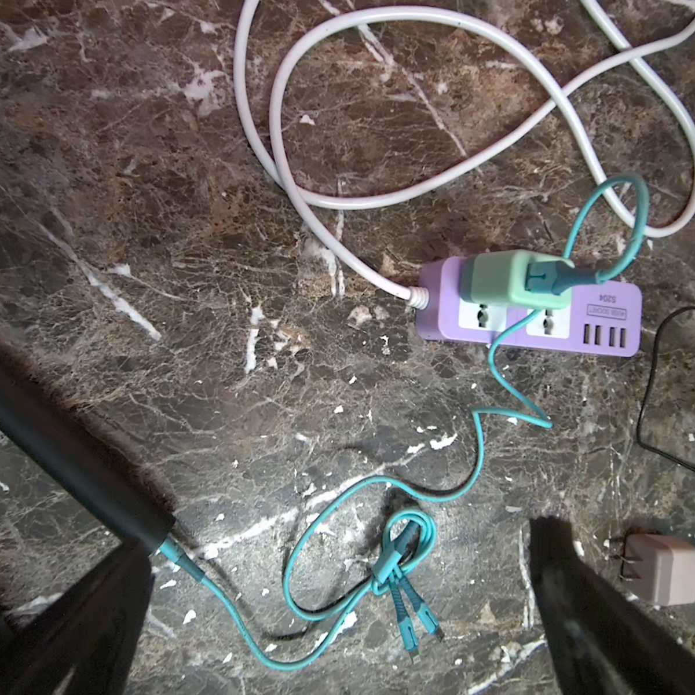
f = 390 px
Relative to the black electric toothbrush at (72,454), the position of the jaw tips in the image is lower.
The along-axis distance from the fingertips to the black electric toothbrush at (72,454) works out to 91 mm.
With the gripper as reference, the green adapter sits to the right.
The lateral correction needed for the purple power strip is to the right.
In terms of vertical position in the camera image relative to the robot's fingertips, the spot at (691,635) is further down.
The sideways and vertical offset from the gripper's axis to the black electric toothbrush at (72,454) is 137 mm to the left and 53 mm down.
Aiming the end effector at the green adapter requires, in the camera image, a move up.
